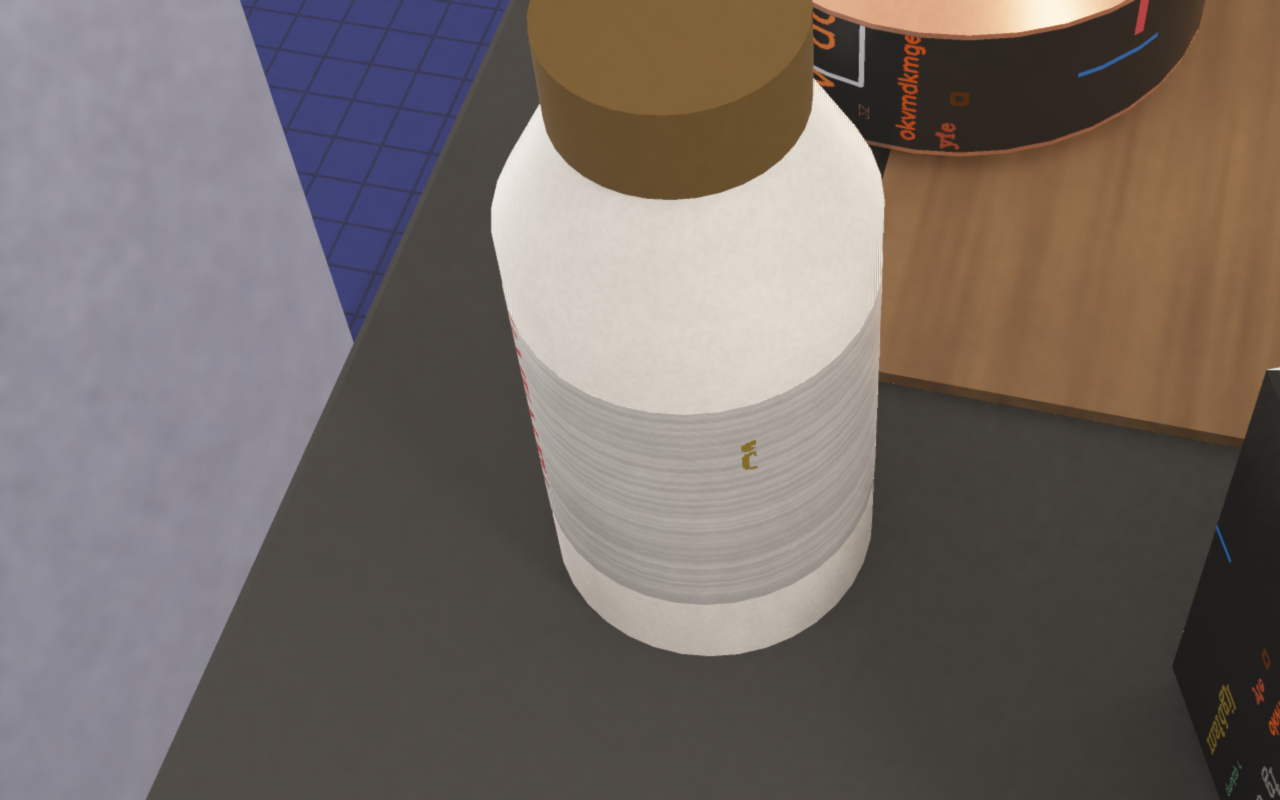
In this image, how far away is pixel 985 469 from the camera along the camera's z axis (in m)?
0.289

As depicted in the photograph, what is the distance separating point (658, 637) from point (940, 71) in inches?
3.86

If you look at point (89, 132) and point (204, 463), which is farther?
point (204, 463)

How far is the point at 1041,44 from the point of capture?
0.295m

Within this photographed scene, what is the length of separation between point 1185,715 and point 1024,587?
0.092ft

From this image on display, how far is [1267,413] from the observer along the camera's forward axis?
210mm

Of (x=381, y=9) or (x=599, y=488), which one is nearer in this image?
(x=599, y=488)

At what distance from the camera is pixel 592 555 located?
26.4 centimetres

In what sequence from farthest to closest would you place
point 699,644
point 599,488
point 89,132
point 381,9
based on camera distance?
point 381,9 > point 89,132 > point 699,644 > point 599,488

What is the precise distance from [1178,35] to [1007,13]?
3.9 centimetres

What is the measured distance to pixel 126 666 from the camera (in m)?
1.025

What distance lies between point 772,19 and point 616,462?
0.061 m

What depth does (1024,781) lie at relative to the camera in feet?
0.854

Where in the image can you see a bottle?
(696, 315)

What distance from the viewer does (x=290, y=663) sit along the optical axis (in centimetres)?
27.9

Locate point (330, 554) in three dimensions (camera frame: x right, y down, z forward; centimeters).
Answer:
(-4.6, 2.3, 28.9)

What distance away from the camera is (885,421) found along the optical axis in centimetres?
29.5

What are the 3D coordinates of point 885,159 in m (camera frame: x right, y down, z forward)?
(0.041, -0.040, 0.324)
